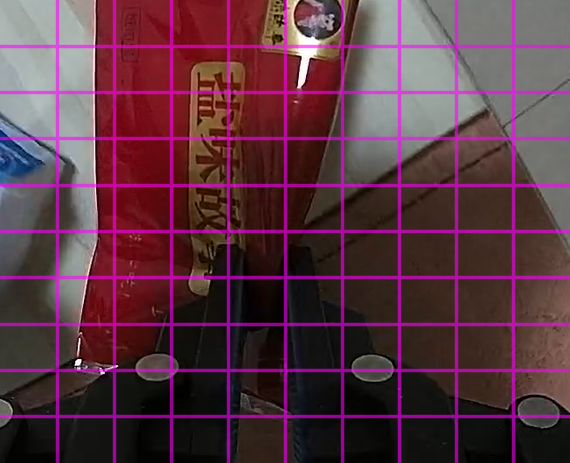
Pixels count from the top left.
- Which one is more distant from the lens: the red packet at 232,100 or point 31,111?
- Point 31,111
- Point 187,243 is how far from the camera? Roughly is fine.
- 5 inches
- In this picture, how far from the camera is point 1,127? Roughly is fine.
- 6 inches
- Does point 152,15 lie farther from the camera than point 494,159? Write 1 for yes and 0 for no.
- 0
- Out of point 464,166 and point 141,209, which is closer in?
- Point 141,209
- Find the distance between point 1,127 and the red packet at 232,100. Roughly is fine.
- 4 inches
